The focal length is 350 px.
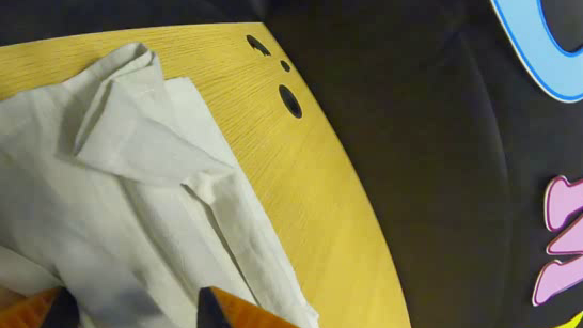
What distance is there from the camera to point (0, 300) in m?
0.085

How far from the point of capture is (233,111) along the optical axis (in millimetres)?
311

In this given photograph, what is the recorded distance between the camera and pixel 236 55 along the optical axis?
38.7 centimetres

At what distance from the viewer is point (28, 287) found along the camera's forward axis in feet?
0.304

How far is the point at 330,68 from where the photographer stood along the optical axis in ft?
1.821

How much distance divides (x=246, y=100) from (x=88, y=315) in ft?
0.914

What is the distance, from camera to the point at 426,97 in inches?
19.84

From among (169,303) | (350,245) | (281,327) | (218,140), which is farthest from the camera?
(350,245)

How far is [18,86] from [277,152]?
258mm

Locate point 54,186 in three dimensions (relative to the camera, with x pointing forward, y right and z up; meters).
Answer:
(0.119, -0.099, -0.012)

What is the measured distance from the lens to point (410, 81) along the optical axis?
0.502m

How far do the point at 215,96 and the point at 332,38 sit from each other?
30.6 centimetres

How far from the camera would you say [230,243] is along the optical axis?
0.207 metres

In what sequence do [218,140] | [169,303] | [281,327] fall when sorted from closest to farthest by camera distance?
[281,327]
[169,303]
[218,140]

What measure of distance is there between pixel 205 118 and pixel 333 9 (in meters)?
0.356

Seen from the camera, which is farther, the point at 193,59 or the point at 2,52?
the point at 193,59

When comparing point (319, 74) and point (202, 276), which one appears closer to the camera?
point (202, 276)

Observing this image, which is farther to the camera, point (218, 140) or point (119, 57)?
point (218, 140)

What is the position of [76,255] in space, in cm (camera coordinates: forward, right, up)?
(11.3, -8.2, -4.5)

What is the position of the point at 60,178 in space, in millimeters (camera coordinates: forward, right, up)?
(123, -99, -9)

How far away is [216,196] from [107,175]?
75 mm

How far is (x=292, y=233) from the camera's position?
1.026 feet

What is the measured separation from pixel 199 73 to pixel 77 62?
0.447ft
